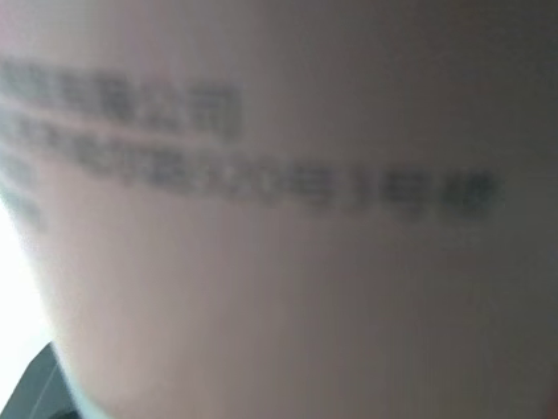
### Between the surface at (232, 42) and the surface at (40, 66), how far is it?
1.7 cm

### Between the surface at (463, 147) and the surface at (175, 143), how far is it?
2.3 cm

### Between the surface at (180, 315) and the surface at (433, 311), how far is it?
[A] 2.5 cm [B] 0.7 cm [C] 1.3 cm
[A]

### I want to know how far the surface at (232, 42) is from the camera.
[A] 2.3 cm [B] 3.9 cm
[B]

### Range to the surface at (496, 393)?
[A] 2.6 cm [B] 26.6 cm [C] 5.7 cm [D] 12.3 cm
[C]

### Where along the depth axis is the surface at (433, 311), counting from the camera?
[A] 4.7 cm [B] 7.3 cm
[A]

